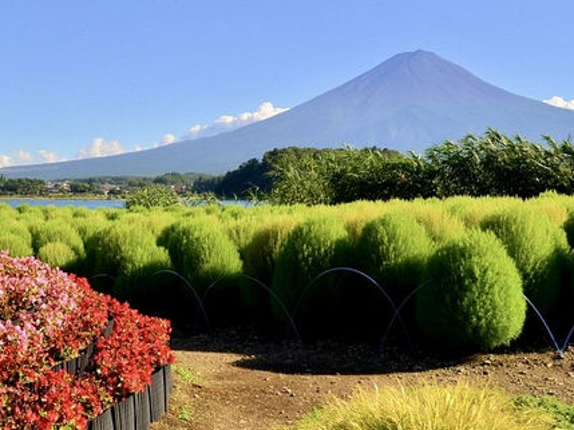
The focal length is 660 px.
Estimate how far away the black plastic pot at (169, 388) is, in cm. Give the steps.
Opposite edges: (166, 365), (168, 411)
Real size: about 34.1 cm
Size in pixels = sqrt((168 - 166)^2 + (411 - 365)^2) = 46 px
Depth = focal length * real size / size in pixels = 660 * 34.1 / 46 = 489.3 cm
